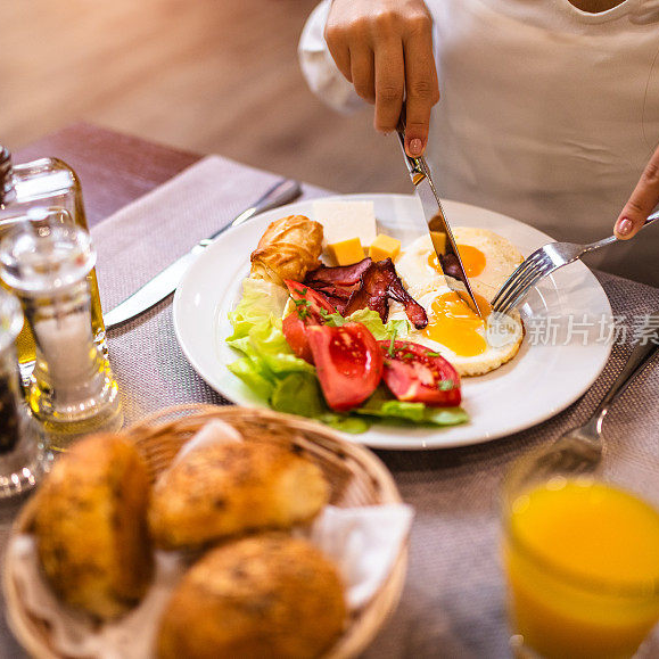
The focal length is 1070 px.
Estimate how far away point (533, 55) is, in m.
0.825
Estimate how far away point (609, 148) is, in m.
0.843
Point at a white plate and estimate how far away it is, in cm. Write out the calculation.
Location: (487, 393)
Endpoints: (176, 294), (607, 355)
Apparent size = sqrt((607 - 176)^2 + (355 - 294)^2) = 435 px
Actual size ≈ 27.8 cm
Depth = focal length * actual size / apparent size = 1070 * 27.8 / 435 = 68.4 cm
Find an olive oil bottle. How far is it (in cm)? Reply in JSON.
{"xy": [11, 198], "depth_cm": 61.0}
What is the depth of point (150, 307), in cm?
74.8
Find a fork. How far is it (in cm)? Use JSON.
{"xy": [555, 261], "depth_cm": 70.6}
